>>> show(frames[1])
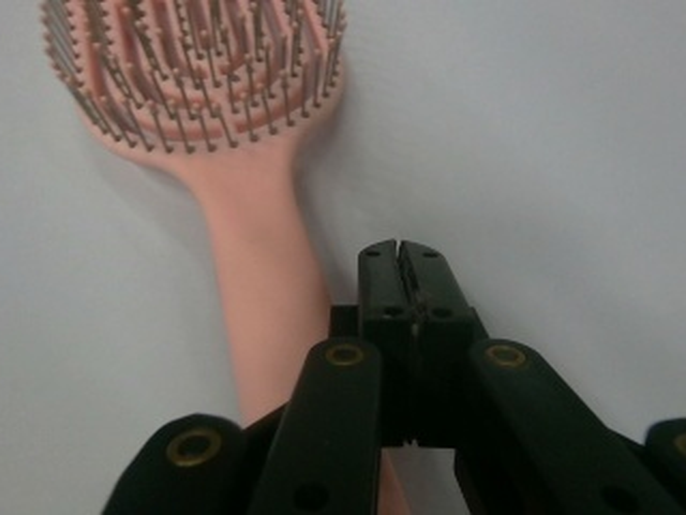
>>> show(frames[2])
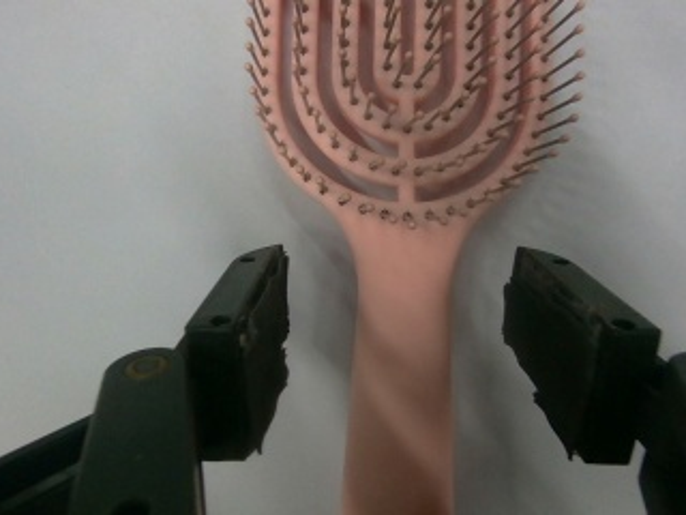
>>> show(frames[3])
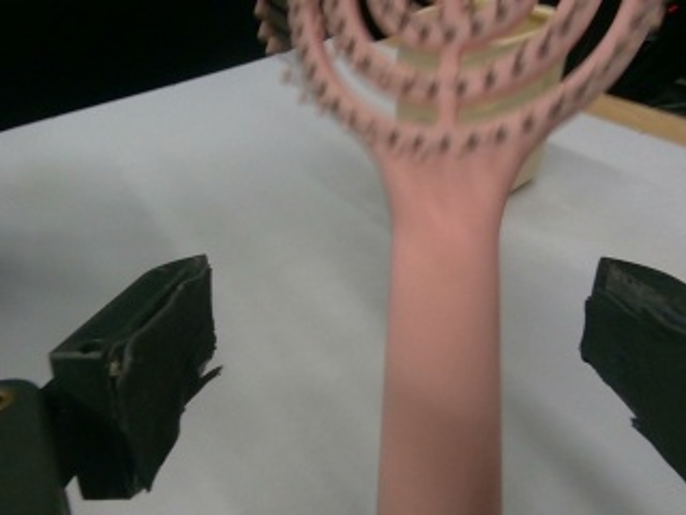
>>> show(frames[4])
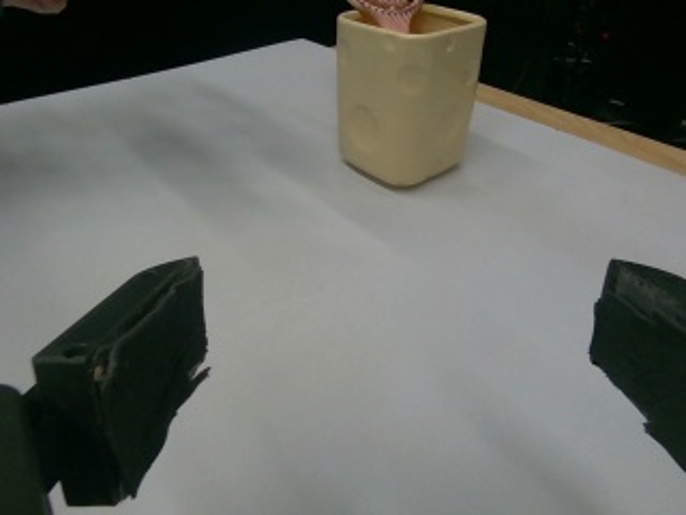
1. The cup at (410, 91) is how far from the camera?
11.6in
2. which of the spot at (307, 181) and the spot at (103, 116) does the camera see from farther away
the spot at (103, 116)
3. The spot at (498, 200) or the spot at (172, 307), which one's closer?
the spot at (172, 307)
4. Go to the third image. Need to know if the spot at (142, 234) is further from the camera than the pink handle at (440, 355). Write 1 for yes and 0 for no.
1
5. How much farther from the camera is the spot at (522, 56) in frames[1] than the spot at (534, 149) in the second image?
1.5in
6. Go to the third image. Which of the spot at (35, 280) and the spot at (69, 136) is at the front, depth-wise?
the spot at (35, 280)
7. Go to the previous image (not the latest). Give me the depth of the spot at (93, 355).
2.4in
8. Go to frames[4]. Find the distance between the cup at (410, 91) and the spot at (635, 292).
9.7in
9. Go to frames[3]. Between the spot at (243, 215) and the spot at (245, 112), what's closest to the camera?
the spot at (243, 215)
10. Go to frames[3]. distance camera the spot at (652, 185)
12.5in
